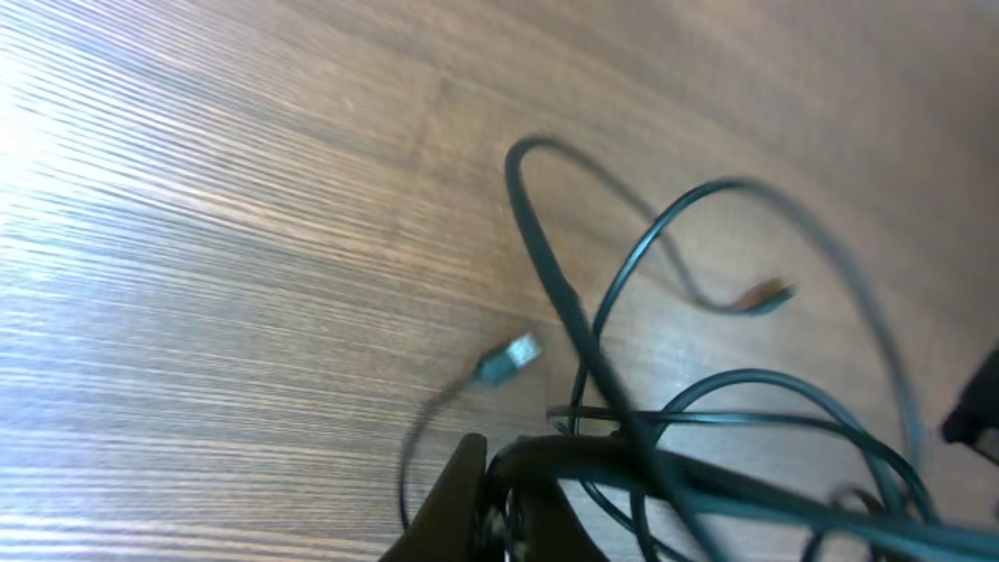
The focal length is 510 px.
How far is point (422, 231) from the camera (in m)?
0.244
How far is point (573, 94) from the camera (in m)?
0.281
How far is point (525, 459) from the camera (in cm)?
8.0
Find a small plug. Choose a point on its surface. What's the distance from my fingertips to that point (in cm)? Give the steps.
Where the fingertips would meet: at (495, 461), depth ≈ 9.5 cm
Small plug: at (501, 364), depth ≈ 26.2 cm
Ahead = object depth - fingertip depth = 26.2 - 9.5 = 16.7 cm
Right of the fingertips ≈ 0.2 cm
Down from the fingertips ≈ 0.9 cm
Total distance = √(ahead² + right² + down²) = √(16.7² + 0.2² + 0.9²) = 16.7 cm
